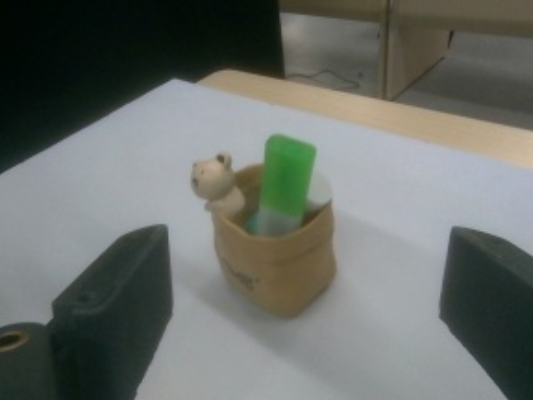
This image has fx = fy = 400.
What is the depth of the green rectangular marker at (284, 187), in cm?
20.8
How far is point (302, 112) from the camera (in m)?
0.480
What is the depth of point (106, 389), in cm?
6.8
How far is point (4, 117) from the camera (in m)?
0.776
